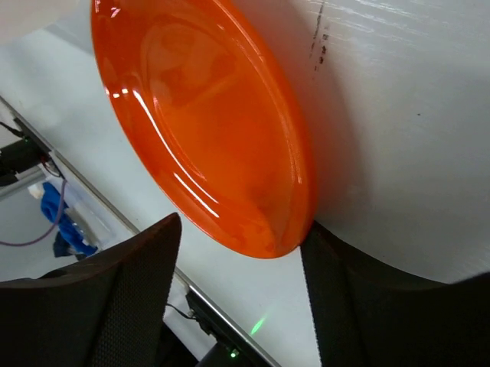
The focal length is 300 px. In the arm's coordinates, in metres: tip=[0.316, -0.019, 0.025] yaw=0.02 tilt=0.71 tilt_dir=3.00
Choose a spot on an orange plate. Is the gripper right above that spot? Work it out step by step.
Orange plate: pixel (204, 103)
Spot straight below the gripper: (259, 202)
Offset right in the picture ≈ -0.035 m
Offset up in the picture ≈ 0.045 m
Picture right, in the arm's axes = (cos(yaw), sin(yaw)) = (cos(0.02), sin(0.02)) = (1.000, 0.020)
Picture up, in the arm's axes = (-sin(yaw), cos(yaw)) = (-0.020, 1.000)
Move = offset right × picture right + offset up × picture up = -0.035 × (1.000, 0.020) + 0.045 × (-0.020, 1.000) = (-0.036, 0.044) m
New position = tip + move = (0.316, -0.019) + (-0.036, 0.044) = (0.280, 0.025) m
Distance to move = √((-0.036)² + 0.044²) = 0.057 m
Lined up (within 0.02 m)? 0.057 ≥ 0.02, so no
